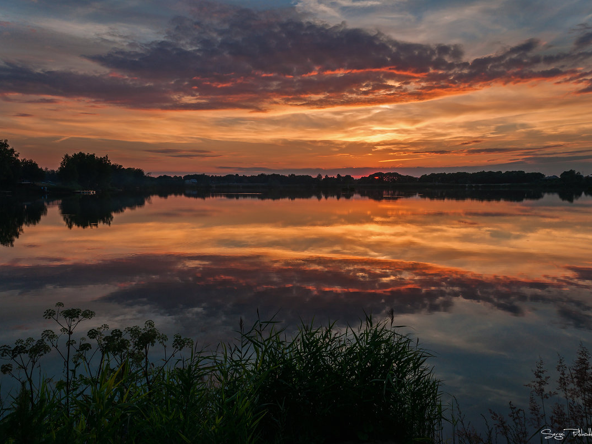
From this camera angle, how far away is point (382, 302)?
14.6 metres

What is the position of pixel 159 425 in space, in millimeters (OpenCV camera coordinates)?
(-2045, 3052, 5778)

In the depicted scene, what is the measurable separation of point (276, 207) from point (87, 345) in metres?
54.7

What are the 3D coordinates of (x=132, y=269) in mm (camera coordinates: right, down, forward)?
(-8424, 2458, 19849)

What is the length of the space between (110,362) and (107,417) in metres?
3.62

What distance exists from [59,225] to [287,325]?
35804 mm

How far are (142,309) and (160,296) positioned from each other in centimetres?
149

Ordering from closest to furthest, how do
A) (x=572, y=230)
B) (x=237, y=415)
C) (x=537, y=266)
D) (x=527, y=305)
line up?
(x=237, y=415)
(x=527, y=305)
(x=537, y=266)
(x=572, y=230)

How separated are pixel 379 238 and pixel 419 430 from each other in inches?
888

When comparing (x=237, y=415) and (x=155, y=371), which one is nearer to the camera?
(x=237, y=415)

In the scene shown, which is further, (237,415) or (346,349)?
(346,349)

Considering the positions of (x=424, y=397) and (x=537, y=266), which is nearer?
(x=424, y=397)

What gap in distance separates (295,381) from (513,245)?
24.0 m

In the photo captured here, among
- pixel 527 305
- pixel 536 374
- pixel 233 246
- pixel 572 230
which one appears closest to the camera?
pixel 536 374

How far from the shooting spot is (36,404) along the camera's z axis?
6.57 meters

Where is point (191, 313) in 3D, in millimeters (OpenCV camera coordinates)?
(-3610, 3162, 13353)

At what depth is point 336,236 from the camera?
30.6m

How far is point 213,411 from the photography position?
6552 mm

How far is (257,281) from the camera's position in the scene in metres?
17.2

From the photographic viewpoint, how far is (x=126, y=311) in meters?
13.6

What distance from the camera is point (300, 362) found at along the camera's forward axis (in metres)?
7.73

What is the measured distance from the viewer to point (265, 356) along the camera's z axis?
8.39 meters

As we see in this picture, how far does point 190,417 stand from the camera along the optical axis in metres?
6.37
